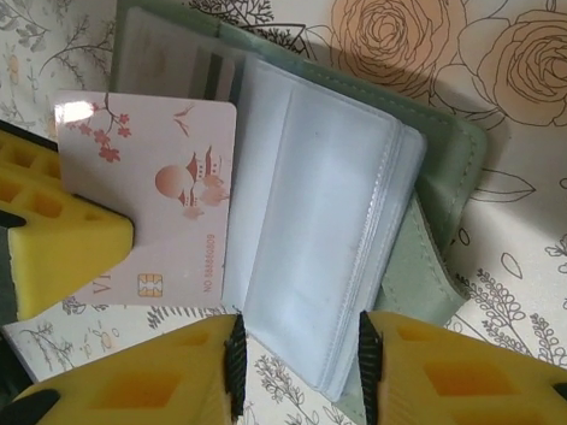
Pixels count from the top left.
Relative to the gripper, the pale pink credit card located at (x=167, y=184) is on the left.
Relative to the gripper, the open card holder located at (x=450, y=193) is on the right.
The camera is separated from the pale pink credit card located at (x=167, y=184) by 15 cm.
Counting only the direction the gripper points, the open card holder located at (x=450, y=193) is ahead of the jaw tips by 4 cm.
